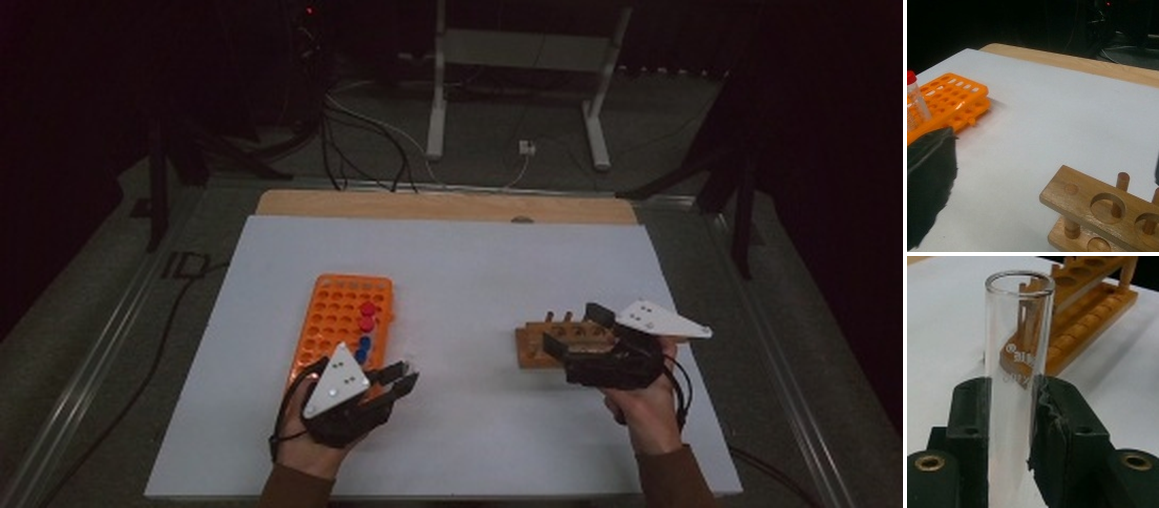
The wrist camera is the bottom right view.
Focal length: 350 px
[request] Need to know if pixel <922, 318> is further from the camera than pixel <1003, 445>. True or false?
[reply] true
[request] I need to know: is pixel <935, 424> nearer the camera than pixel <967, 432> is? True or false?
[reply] false
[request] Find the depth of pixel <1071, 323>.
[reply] around 41.0cm
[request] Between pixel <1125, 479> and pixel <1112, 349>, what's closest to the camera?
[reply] pixel <1125, 479>
